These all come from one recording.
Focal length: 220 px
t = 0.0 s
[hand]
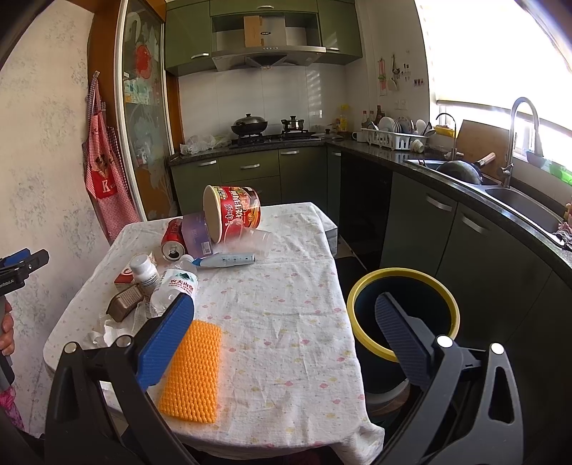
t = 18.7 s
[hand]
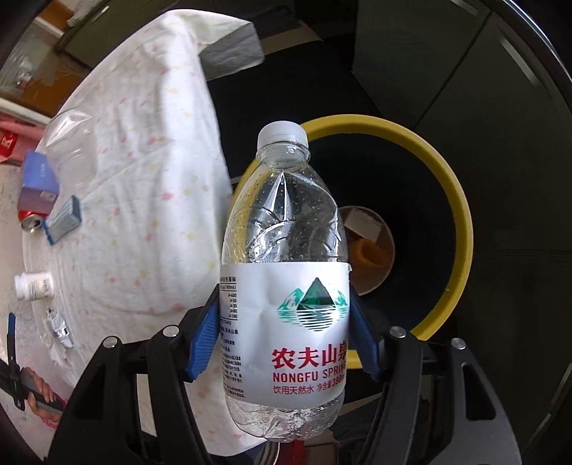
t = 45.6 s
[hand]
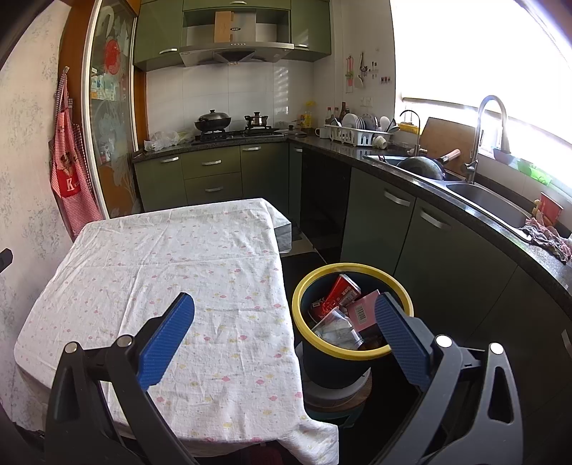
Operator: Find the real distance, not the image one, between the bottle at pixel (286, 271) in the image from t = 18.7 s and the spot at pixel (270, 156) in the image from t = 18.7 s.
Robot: 6.8 centimeters or so.
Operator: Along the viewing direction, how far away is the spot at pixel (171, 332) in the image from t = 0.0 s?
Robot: Looks like 8.4 centimeters.
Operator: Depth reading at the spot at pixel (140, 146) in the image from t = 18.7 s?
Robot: Somewhere near 15.8 centimeters.
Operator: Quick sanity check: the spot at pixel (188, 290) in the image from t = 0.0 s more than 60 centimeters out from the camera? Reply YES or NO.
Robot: NO
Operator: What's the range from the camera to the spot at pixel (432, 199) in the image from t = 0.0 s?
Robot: The spot at pixel (432, 199) in the image from t = 0.0 s sits about 64.6 centimeters away.
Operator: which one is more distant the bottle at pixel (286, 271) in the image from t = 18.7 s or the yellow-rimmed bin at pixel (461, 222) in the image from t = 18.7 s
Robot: The farther one is the yellow-rimmed bin.
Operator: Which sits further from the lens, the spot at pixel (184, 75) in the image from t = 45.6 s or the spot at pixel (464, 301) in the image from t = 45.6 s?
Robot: The spot at pixel (184, 75) in the image from t = 45.6 s is farther.
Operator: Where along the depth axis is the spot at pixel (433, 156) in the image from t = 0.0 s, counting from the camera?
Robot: Approximately 102.1 centimeters.
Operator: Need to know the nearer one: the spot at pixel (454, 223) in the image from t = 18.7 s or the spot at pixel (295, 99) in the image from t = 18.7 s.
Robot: It's the spot at pixel (454, 223) in the image from t = 18.7 s.
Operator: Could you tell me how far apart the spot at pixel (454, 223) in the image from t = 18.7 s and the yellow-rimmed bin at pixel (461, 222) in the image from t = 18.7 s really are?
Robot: About 0.8 centimeters apart.
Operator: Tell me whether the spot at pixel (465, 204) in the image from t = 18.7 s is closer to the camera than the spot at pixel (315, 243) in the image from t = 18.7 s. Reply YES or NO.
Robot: NO
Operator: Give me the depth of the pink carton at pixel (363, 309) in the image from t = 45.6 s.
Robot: Roughly 39.5 centimeters from the viewpoint.
